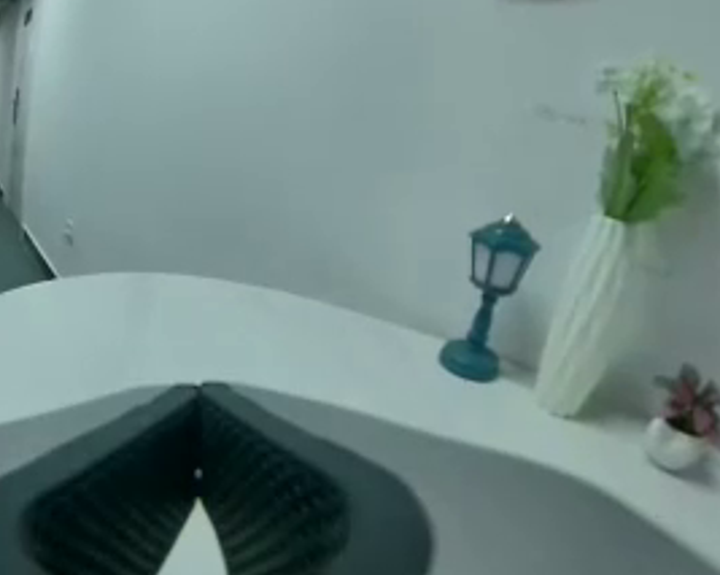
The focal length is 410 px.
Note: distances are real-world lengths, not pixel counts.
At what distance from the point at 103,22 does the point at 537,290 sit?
5.569ft

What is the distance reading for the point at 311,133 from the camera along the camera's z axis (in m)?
0.706

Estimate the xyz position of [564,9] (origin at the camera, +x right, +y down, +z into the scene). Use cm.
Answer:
(28.5, -32.2, 45.1)

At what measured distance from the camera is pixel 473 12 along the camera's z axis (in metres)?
0.511

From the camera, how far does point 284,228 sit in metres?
0.779

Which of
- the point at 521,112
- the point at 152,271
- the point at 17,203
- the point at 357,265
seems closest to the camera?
the point at 521,112

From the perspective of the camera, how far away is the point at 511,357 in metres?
0.581

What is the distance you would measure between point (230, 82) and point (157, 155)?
37.9cm

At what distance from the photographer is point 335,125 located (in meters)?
0.674

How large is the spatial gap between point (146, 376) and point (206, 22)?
2.907 feet

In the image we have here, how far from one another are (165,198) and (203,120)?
0.895ft

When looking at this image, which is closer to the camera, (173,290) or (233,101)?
(173,290)

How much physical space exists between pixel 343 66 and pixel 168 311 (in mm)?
493

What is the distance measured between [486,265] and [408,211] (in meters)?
0.182

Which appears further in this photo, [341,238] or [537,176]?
[341,238]

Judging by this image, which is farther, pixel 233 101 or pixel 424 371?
pixel 233 101

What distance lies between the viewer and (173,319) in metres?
0.484

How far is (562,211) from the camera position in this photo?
1.695ft

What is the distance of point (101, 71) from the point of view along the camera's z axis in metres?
1.209

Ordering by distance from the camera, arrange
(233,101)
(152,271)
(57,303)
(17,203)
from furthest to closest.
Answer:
(17,203) → (152,271) → (233,101) → (57,303)

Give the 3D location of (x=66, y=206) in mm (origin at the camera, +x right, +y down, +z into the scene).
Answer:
(-1372, -335, 1562)

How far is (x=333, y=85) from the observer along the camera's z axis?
66.0 cm

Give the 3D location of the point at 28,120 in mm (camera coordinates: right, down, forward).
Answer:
(-2231, -1086, 1990)
